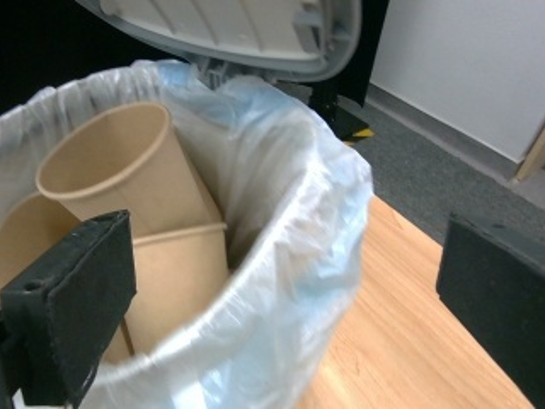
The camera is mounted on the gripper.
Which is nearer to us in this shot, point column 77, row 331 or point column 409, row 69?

Point column 77, row 331

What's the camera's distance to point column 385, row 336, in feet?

1.2 ft

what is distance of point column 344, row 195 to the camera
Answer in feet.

0.6 ft

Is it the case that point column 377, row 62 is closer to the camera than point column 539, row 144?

No

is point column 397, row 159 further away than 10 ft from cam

No

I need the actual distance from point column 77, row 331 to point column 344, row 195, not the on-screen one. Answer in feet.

0.5 ft

